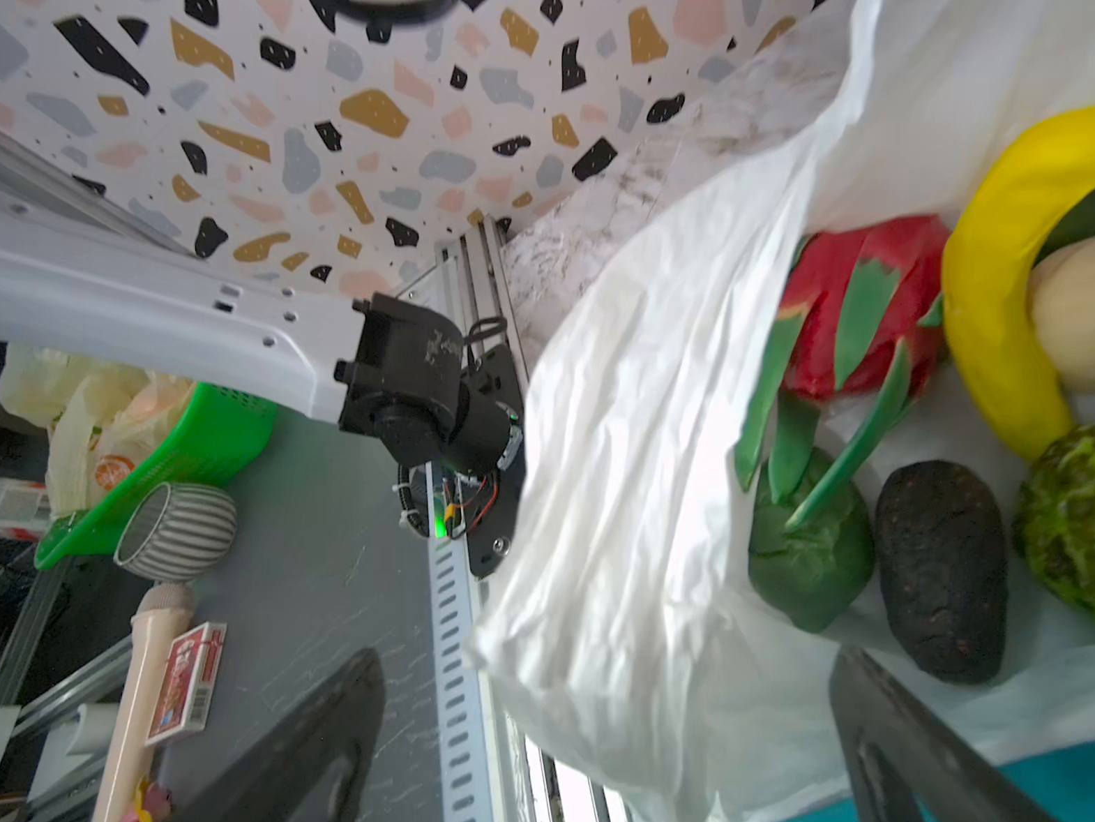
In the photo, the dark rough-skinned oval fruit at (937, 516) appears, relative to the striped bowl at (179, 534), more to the right.
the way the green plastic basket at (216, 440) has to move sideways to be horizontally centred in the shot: right.
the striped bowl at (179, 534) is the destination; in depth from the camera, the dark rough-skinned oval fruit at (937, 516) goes farther
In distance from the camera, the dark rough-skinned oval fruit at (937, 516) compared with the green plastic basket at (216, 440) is closer.
